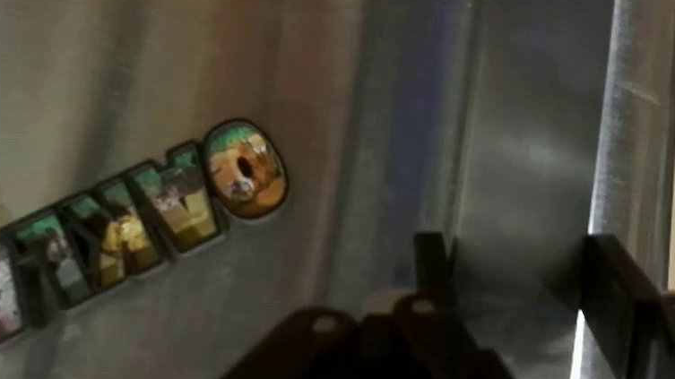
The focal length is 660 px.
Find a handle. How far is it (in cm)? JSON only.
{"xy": [541, 81], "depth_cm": 18.0}
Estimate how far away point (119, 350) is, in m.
0.199
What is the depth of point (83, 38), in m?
0.220
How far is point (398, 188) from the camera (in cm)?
21.7
